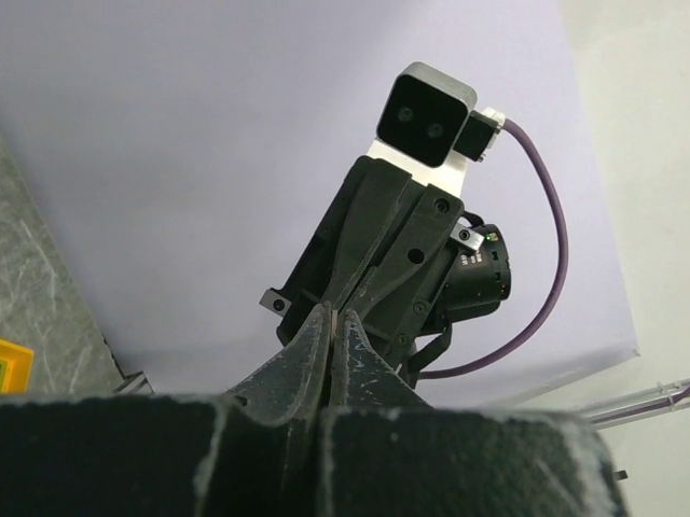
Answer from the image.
Question: What's the z-distance of the key at column 333, row 317 from the camera?
Answer: It's roughly 135 mm from the lens.

Question: Work out how far pixel column 475, row 60 is from the camera's viewpoint.
Answer: Its depth is about 711 mm.

Question: Pixel column 141, row 228 further away than pixel column 412, row 177? Reply YES or NO.
Answer: YES

Question: What depth does the camera see pixel column 502, row 164 at?
Answer: That's 750 mm.

Question: What is the distance between the camera and pixel column 464, row 194?
Answer: Depth: 764 mm.

Question: Between pixel column 17, row 273 and the key at column 333, row 317, what's the distance?
Answer: That's roughly 733 mm.

Question: What's the z-distance of pixel column 17, row 273 from the camera?
Answer: Looks like 691 mm.

